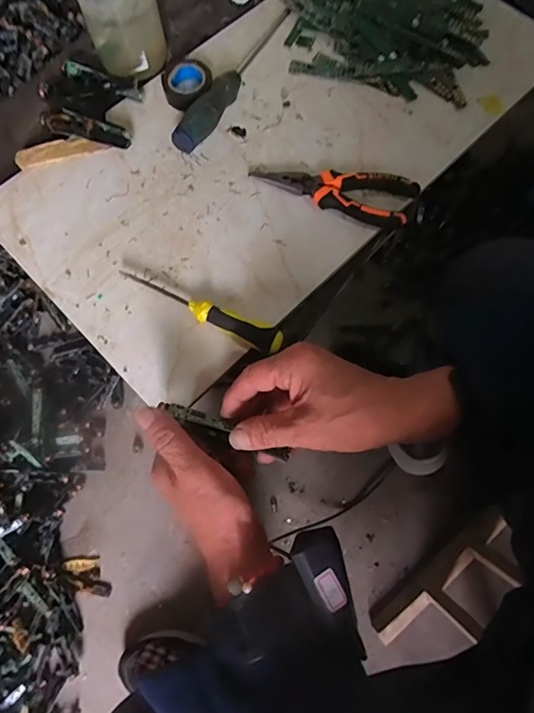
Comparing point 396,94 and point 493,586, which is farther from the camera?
point 493,586

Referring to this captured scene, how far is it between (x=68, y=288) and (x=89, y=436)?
45.5 cm

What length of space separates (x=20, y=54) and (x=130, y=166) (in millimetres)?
813

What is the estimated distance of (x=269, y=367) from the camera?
324mm

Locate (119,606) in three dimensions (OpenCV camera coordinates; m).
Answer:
(-0.233, 0.393, 0.734)

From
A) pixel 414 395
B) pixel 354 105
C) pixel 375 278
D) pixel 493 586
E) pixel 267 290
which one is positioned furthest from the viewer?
pixel 375 278

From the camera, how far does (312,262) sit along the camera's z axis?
0.431m

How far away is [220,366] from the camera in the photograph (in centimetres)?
39.5

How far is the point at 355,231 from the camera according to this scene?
0.438m

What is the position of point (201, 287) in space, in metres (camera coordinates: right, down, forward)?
(-0.059, -0.063, 0.416)

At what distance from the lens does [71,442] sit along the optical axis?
0.790m

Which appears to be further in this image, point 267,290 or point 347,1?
point 347,1

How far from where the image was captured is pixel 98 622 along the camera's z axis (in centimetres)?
71.8

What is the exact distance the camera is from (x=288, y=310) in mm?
413

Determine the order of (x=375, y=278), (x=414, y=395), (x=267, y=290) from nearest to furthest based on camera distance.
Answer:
(x=414, y=395) < (x=267, y=290) < (x=375, y=278)

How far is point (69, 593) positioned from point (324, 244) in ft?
2.162

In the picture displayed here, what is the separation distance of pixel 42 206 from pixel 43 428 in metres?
0.458

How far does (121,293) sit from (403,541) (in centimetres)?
60.2

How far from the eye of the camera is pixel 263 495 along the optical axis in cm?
77.1

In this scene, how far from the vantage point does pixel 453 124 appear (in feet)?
1.583

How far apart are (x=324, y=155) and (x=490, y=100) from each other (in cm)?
18.6

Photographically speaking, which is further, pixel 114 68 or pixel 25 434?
pixel 25 434

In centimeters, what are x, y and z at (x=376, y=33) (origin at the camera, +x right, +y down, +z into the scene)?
(11.9, -35.1, 49.4)
